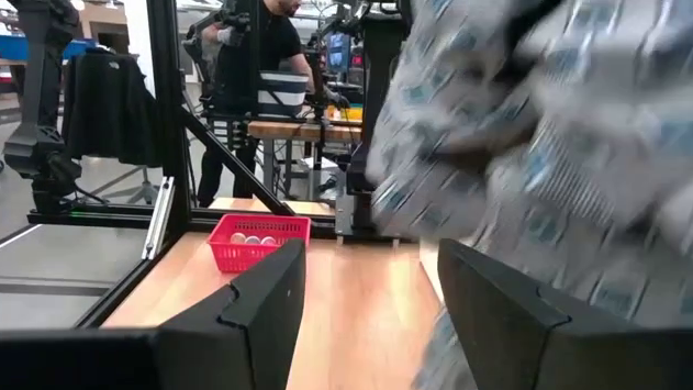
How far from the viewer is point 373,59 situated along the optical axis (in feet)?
2.025

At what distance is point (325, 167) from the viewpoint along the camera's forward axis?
3.461m

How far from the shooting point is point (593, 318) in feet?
0.200

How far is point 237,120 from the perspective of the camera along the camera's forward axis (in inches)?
76.93

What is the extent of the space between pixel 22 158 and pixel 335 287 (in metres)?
0.593

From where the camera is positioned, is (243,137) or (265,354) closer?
(265,354)

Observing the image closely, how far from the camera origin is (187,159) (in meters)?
0.650

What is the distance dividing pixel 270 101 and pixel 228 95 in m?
0.247

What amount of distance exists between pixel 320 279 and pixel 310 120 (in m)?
1.571

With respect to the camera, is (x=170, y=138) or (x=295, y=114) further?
(x=295, y=114)

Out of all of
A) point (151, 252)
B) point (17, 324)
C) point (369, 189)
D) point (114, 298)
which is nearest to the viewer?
point (114, 298)

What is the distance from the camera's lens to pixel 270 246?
21.13 inches

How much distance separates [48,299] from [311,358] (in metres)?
1.964

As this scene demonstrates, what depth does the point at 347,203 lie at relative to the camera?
787mm

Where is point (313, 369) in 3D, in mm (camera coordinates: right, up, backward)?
(-36, -191, -388)

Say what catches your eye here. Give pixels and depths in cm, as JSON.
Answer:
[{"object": "bench", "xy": [306, 132], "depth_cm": 186.1}]

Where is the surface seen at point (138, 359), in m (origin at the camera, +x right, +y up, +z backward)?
(-0.020, -0.016, -0.033)

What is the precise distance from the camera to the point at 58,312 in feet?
5.361
